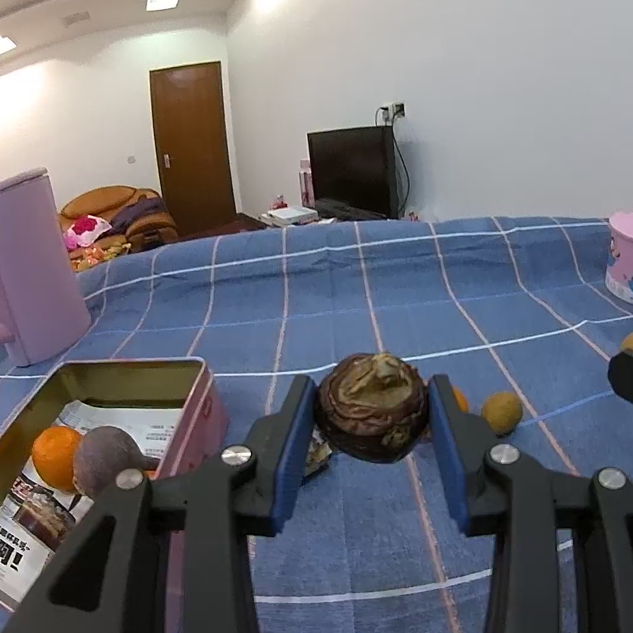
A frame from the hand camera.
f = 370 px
Suppose the planner mirrors the frame horizontally. Which side, right or left, holds the purple fruit at pixel <106, 452>?
Answer: Right
Which would a vertical shutter slit moving right-to-left across the frame expose last, the dark brown wrinkled fruit at pixel <372, 403> or the purple fruit at pixel <106, 452>?
Answer: The purple fruit
